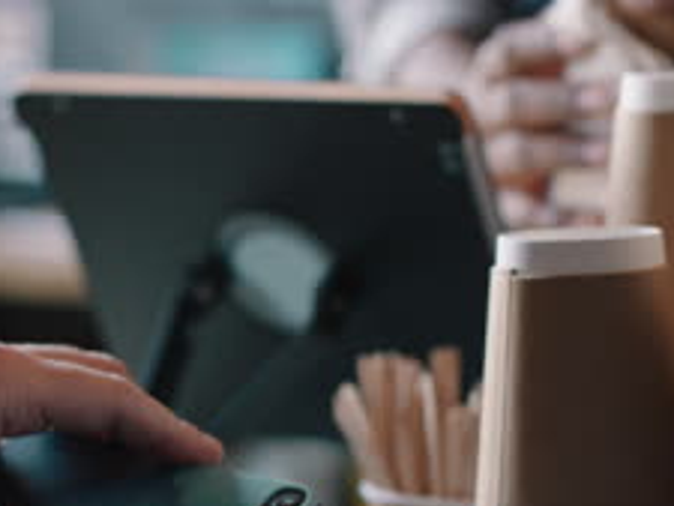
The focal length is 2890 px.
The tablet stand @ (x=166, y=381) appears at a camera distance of 1.49 meters.
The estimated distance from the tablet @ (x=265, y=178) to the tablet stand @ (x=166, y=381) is 0.12 meters.
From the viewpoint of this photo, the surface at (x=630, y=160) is 1.15 meters away.
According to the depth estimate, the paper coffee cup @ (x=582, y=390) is 1.04 meters from the camera.
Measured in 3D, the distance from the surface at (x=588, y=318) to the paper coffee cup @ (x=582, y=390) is 0.03 meters.
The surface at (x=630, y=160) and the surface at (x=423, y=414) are 0.19 meters apart.
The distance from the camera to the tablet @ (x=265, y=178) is 1.45 meters.
